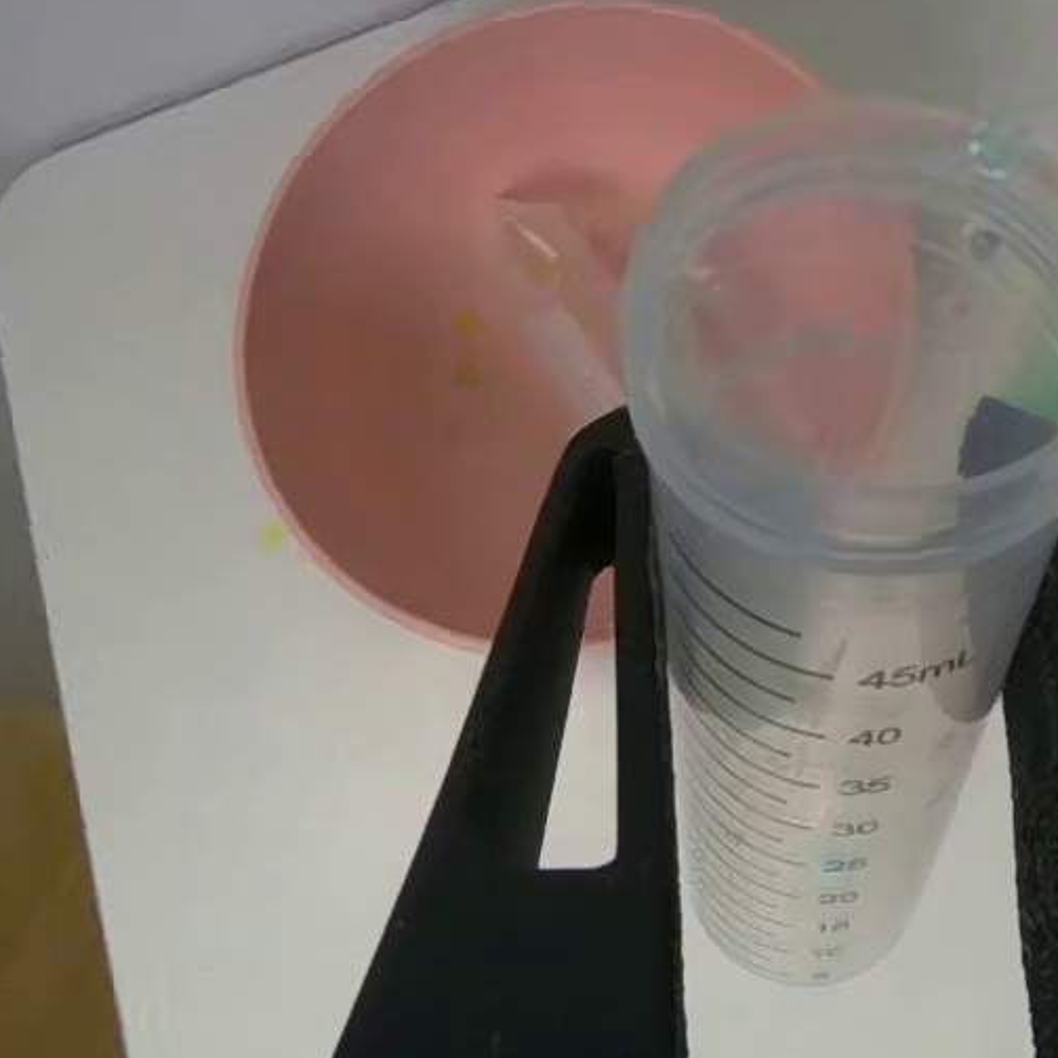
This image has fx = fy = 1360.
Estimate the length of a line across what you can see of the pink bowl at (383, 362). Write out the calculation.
Actual size ≈ 14.0 cm
Opposite edges: (307, 542), (629, 2)
Size in the image = √((629 - 307)² + (542 - 2)²) = 629 px
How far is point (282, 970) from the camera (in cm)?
35.4
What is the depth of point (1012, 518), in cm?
9.4
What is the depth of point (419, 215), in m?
0.339
